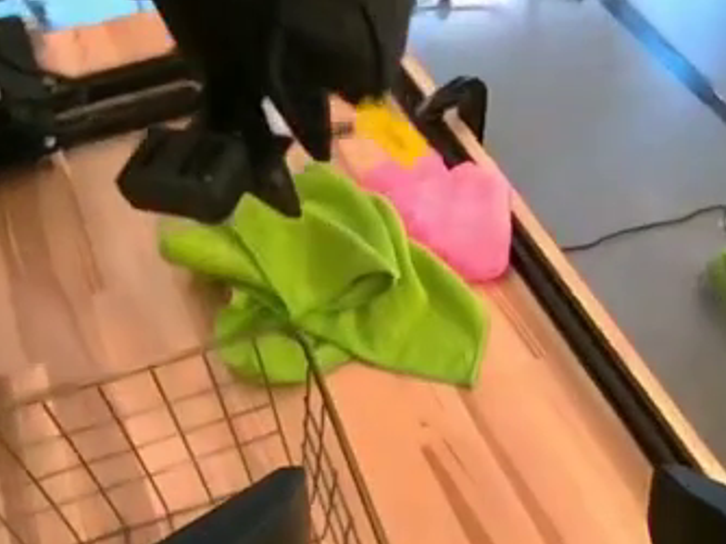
How far forward is the green microfiber towel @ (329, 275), measured from the fingertips along where the gripper points (m)?
0.418 m

quick check: the green microfiber towel left or right of the tool tip
Left

